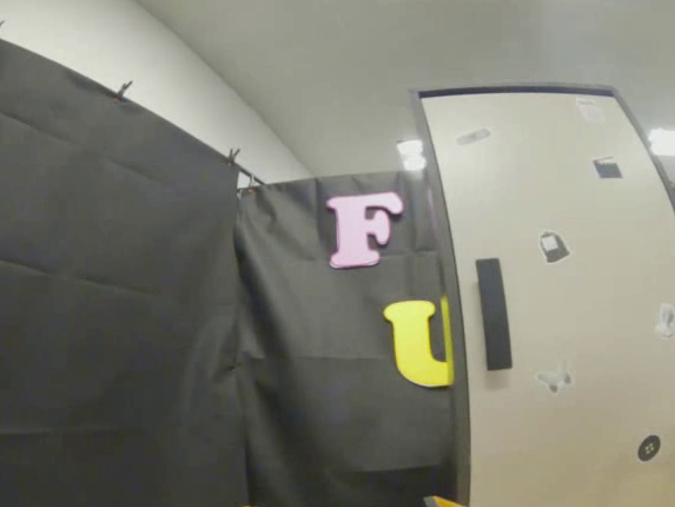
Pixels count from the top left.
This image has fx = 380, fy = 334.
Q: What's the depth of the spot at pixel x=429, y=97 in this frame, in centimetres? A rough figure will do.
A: 58 centimetres
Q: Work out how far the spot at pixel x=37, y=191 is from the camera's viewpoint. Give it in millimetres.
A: 763 millimetres
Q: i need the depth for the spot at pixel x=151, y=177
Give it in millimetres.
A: 1204 millimetres
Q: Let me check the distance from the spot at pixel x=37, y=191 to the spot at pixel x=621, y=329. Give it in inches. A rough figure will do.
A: 50 inches
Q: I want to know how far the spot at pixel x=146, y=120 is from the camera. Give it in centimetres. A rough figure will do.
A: 123 centimetres
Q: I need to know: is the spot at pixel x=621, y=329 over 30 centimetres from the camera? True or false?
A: true
